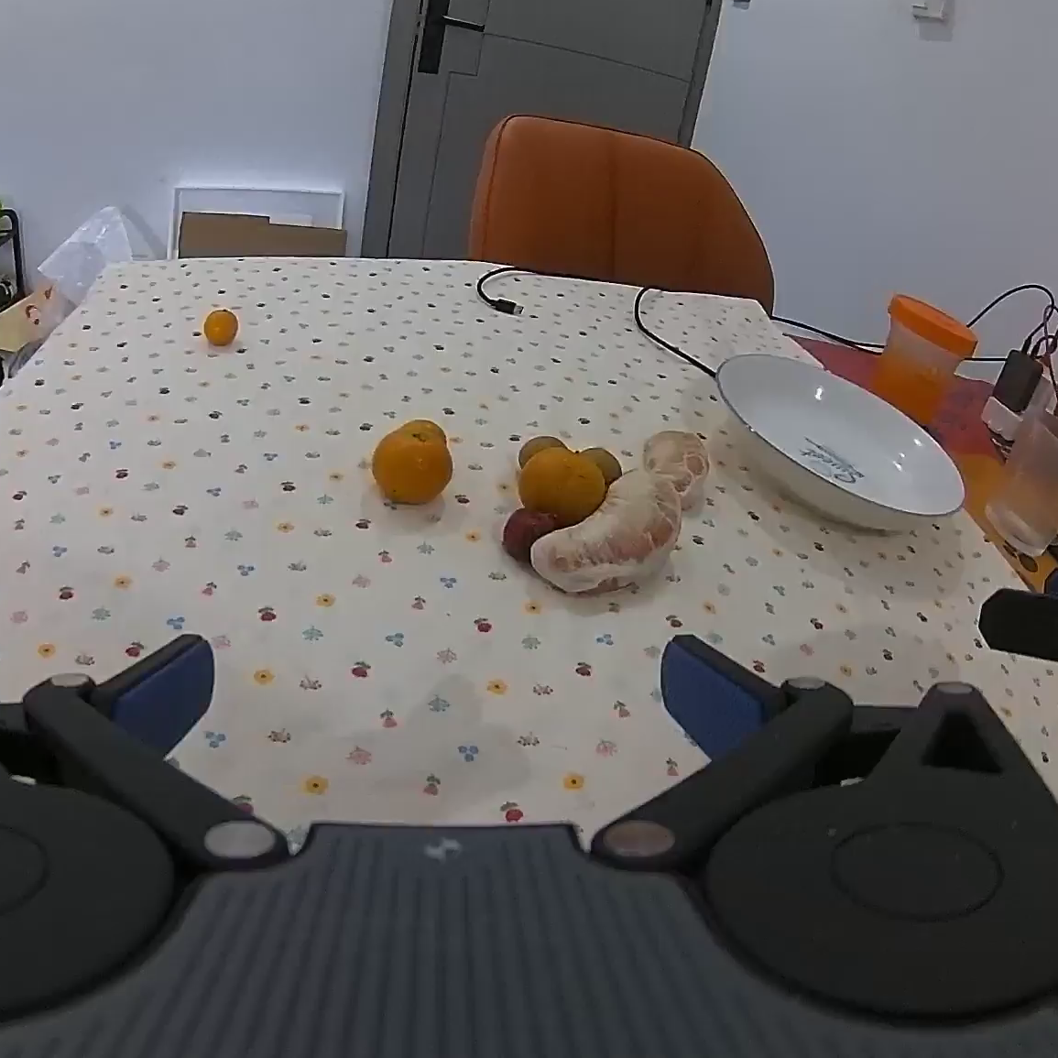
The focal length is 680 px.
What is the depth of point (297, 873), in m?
0.054
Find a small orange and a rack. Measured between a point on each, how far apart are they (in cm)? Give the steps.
Small orange: pixel (409, 460), depth: about 31.6 cm
Rack: pixel (2, 290), depth: about 150.2 cm
Difference in the image plane: about 126.4 cm
Depth difference = 150.2 - 31.6 = 118.6 cm
Distance = sqrt(difference in the image plane^2 + depth difference^2) = sqrt(126.4^2 + 118.6^2) = 173.3 cm
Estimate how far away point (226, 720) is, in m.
0.218
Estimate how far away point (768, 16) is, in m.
1.236
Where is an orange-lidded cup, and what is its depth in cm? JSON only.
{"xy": [923, 353], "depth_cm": 50.9}
